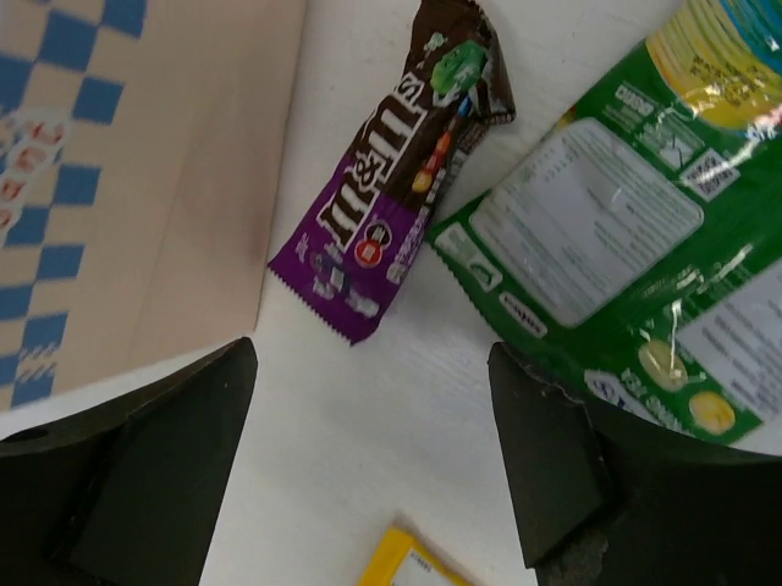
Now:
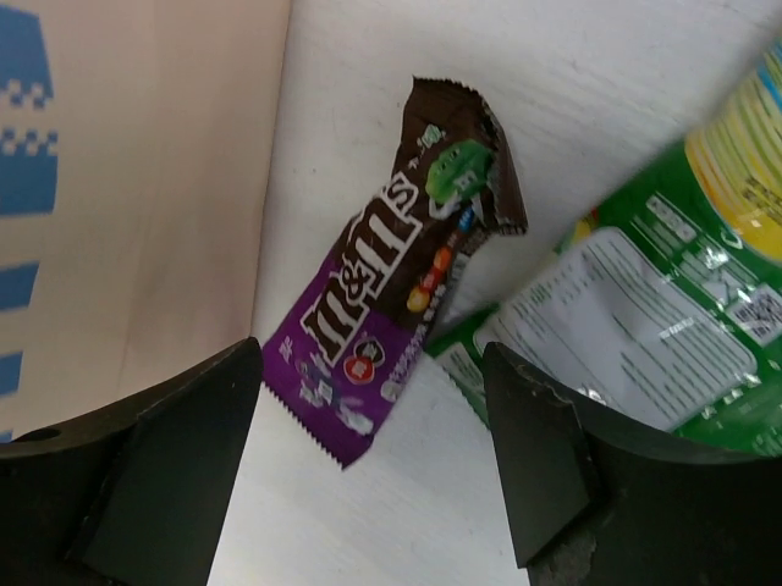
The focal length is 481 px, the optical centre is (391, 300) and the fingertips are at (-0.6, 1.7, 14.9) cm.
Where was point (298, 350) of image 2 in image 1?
[314, 244]
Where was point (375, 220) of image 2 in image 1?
[387, 113]
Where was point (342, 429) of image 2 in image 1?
[351, 313]
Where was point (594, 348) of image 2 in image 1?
[572, 217]
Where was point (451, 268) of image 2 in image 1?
[451, 156]
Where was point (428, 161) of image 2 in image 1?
[432, 62]
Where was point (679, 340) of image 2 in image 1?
[642, 205]
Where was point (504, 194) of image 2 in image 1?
[495, 83]
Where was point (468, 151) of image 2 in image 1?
[466, 51]
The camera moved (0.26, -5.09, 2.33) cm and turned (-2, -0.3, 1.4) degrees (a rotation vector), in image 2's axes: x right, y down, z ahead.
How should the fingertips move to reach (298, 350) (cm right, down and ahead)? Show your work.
Match in image 1: (314, 244)
Lens distortion: small
With the camera's turn undone = (314, 244) rotated by (2, 0.3, -1.4) degrees = (315, 229)
Parallax in y = 229 − 350 = -121 px
Pixels from centre = 229 − 300 = -71 px
Depth = (focal length × move down − pixels from centre × move ahead) / parallax = (481 × (-5.09) − (-71) × 2.33) / (-121) = (-2448.29 − (-165.43)) / (-121) = -2282.86 / (-121) = 18.9 cm
Right of the camera = (x − centre x) × depth / focal length = (298 − 391) × 18.9 / 481 = -3.7 cm
Down from the camera = (y − centre y) × depth / focal length = (350 − 300) × 18.9 / 481 = 2.0 cm
Offset = (right, down, depth) − fingertips = (-3.7, 2.0, 18.9) − (-0.6, 1.7, 14.9) = (-3.1, 0.3, 4.0) cm
Between the fingers? no
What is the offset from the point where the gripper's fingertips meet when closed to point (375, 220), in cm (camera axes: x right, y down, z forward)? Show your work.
Match in image 1: (387, 113)
Lens distortion: small
With the camera's turn undone = (387, 113) rotated by (2, 0.3, -1.4) degrees = (385, 94)
Parallax in y = 94 − 220 = -126 px
Pixels from centre = 94 − 300 = -206 px
Depth = (focal length × move down − pixels from centre × move ahead) / parallax = (481 × (-5.09) − (-206) × 2.33) / (-126) = (-2448.29 − (-479.98)) / (-126) = -1968.31 / (-126) = 15.6 cm
Right of the camera = (x − centre x) × depth / focal length = (375 − 391) × 15.6 / 481 = -0.5 cm
Down from the camera = (y − centre y) × depth / focal length = (220 − 300) × 15.6 / 481 = -2.6 cm
Offset = (right, down, depth) − fingertips = (-0.5, -2.6, 15.6) − (-0.6, 1.7, 14.9) = (0.1, -4.3, 0.7) cm
Between the fingers? no
